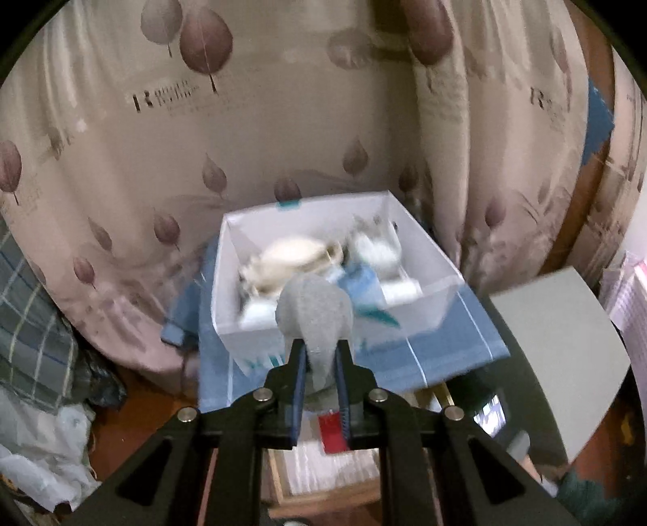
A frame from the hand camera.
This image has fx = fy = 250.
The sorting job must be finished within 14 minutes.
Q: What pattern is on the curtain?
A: Brown leaf shapes with some lettering
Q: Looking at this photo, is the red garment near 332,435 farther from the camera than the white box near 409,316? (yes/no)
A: Yes
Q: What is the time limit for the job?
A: The time limit is 14 minutes.
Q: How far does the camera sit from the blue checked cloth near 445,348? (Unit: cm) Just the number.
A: 32.1
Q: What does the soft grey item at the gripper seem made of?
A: It seems to be made of fabric.
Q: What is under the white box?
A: A blue cloth
